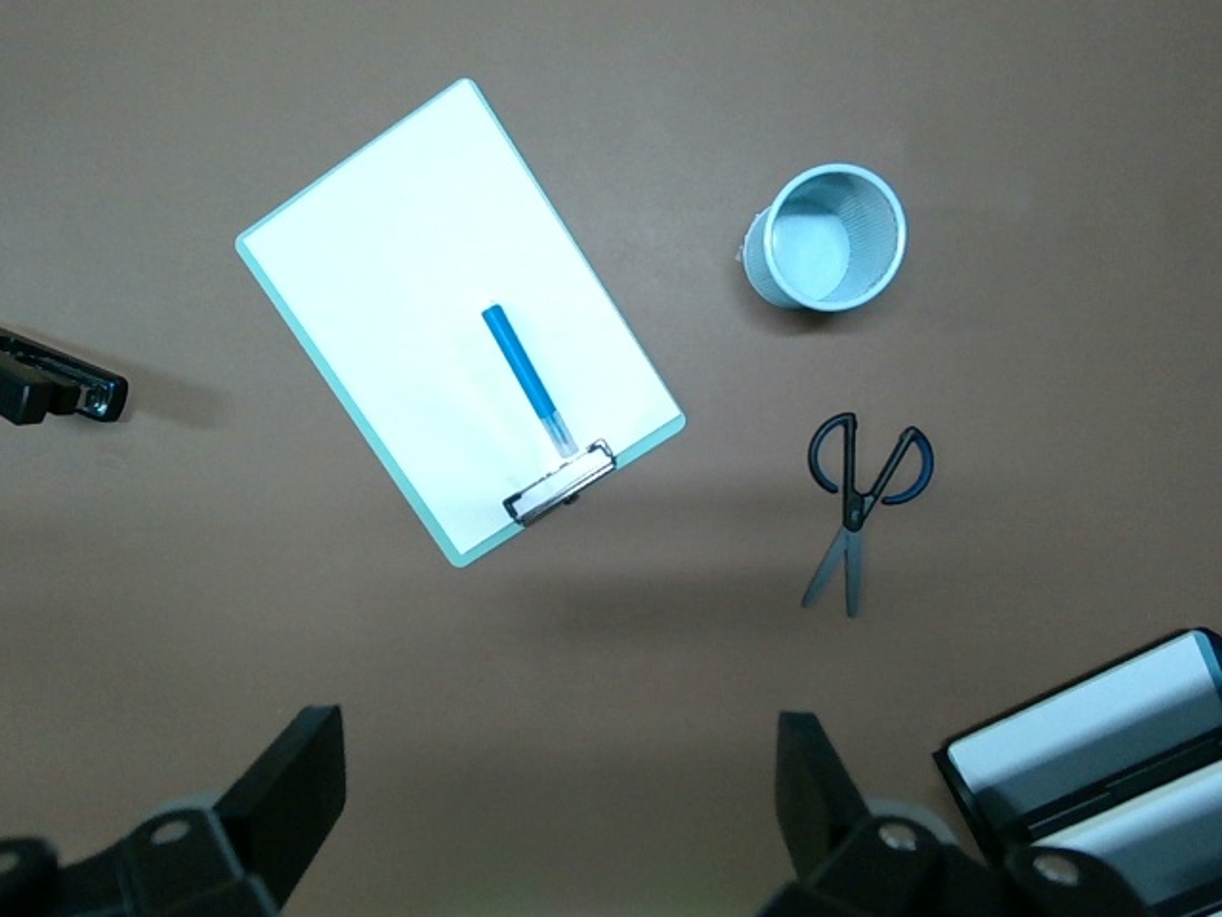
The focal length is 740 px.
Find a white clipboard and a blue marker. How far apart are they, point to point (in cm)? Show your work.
White clipboard: at (411, 249), depth ≈ 56.4 cm
Blue marker: at (522, 377), depth ≈ 55.9 cm
Gap across the image ≈ 13.1 cm
Depth gap = 56.4 − 55.9 = 0.5 cm
Distance = √(gap across the image² + depth gap²) = √(13.1² + 0.5²) = 13.1 cm
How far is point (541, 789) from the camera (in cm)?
62.5
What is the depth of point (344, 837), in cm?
63.5
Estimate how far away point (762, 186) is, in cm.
55.4
